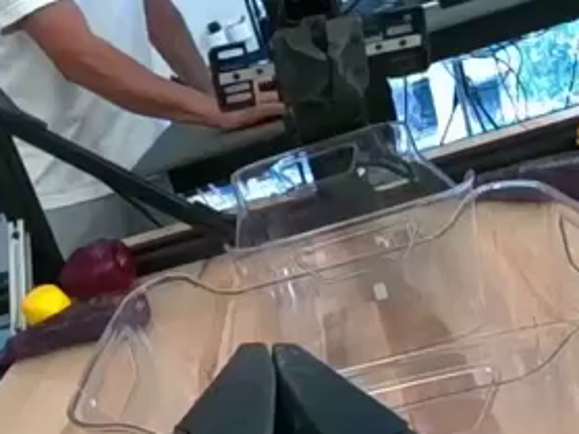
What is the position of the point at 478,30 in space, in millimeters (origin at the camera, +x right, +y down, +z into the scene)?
(277, -277, 1062)

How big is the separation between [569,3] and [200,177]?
2.021 feet

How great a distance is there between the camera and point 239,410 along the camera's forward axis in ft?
0.258

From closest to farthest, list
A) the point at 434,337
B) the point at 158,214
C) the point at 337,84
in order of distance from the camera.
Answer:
the point at 434,337 → the point at 337,84 → the point at 158,214

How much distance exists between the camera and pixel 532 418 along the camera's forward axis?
1.227ft

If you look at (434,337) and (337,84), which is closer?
(434,337)

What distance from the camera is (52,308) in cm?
67.5

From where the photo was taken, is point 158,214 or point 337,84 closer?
point 337,84

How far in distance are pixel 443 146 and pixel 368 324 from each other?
0.413 meters

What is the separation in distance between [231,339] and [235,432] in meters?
0.497

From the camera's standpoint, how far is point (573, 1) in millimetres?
1060

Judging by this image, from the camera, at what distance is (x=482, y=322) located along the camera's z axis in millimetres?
484

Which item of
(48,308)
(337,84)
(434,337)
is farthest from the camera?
(48,308)

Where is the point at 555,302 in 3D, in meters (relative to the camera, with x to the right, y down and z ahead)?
(0.181, 0.060, 0.484)

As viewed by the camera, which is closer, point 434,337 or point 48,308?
point 434,337

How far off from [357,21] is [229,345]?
0.282 m

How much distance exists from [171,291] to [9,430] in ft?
0.775

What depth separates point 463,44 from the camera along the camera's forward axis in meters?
1.067

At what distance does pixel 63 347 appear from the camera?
64.8 centimetres

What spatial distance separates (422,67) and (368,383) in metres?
0.276

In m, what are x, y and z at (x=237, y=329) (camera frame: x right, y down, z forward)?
(-0.046, 0.096, 0.574)

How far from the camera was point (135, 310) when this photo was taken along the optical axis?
2.060 feet

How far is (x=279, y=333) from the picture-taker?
0.548m
